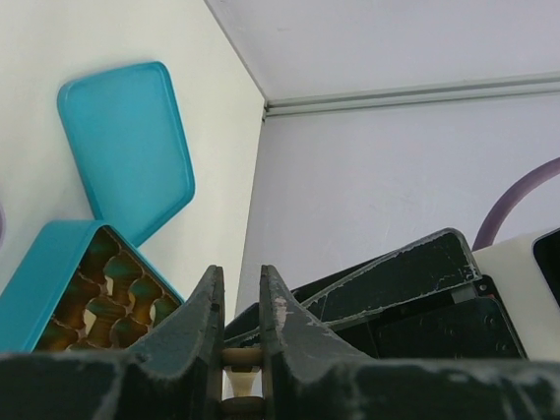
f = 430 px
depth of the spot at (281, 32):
29 inches.
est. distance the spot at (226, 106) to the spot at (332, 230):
12 inches.
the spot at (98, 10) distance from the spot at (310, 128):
22 inches.
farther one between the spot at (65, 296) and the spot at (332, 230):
The spot at (332, 230).
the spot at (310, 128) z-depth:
36 inches.
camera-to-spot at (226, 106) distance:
28 inches.
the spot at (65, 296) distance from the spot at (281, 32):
22 inches.
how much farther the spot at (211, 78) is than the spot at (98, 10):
9 inches.
